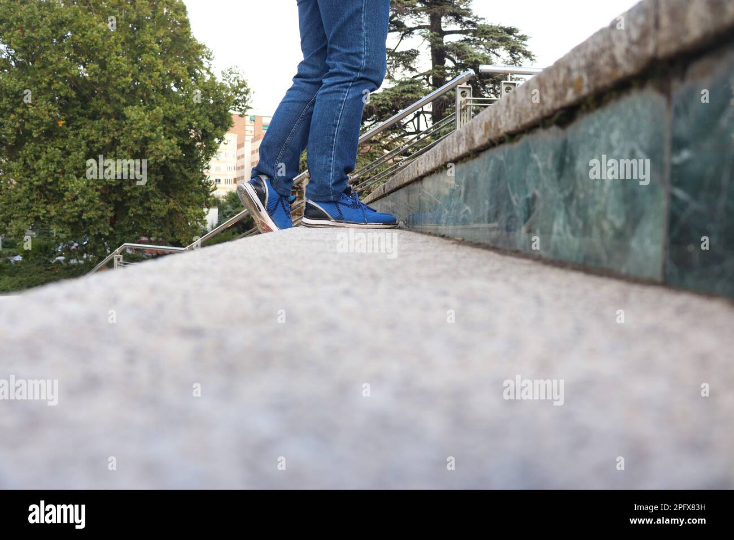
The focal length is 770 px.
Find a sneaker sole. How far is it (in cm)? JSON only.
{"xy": [344, 224], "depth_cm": 239.7}
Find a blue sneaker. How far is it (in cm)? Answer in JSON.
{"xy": [345, 214], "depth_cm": 241.0}
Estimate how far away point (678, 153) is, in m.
1.411
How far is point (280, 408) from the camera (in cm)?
119.9
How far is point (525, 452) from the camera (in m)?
1.159
